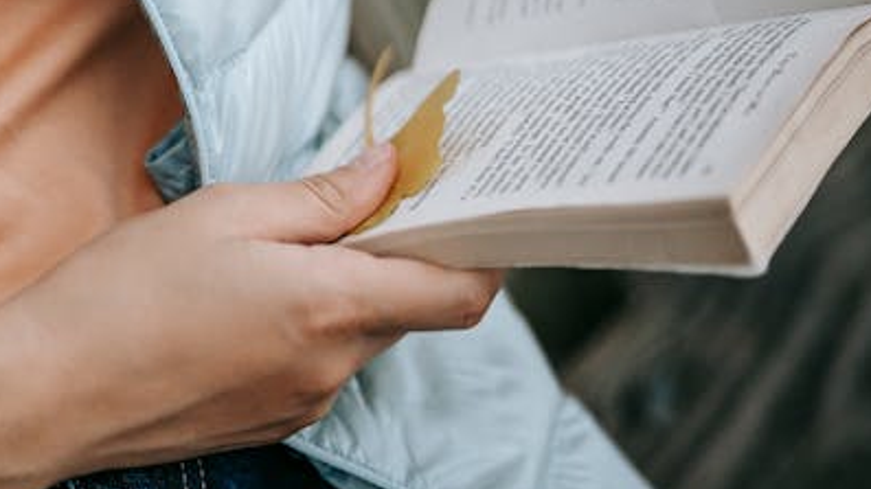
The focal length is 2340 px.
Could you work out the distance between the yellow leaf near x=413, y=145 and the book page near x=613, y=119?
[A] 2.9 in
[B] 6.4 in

[A]

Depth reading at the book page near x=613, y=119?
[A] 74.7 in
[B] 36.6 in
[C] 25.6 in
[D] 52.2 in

[C]

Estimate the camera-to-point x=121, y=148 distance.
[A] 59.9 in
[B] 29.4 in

[B]

